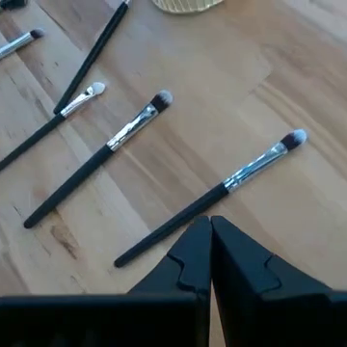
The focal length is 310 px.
What's the remaining forward stroke to the brush near [206, 197]? Answer: 0.072 m.
